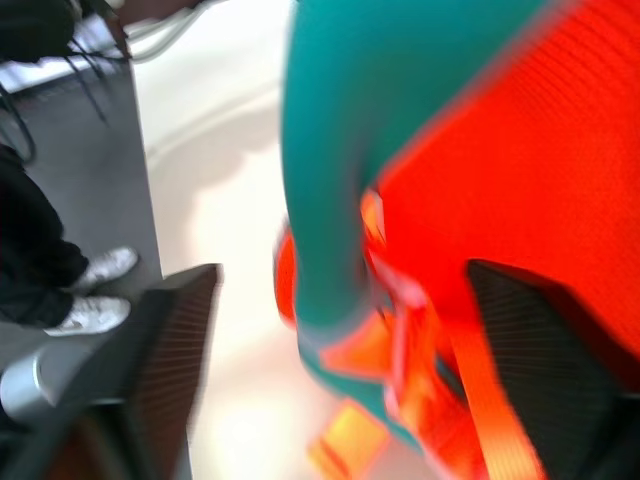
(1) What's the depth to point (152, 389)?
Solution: It's 0.06 m away.
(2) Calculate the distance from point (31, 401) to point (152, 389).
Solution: roughly 0.39 m
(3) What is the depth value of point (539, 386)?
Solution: 0.07 m.
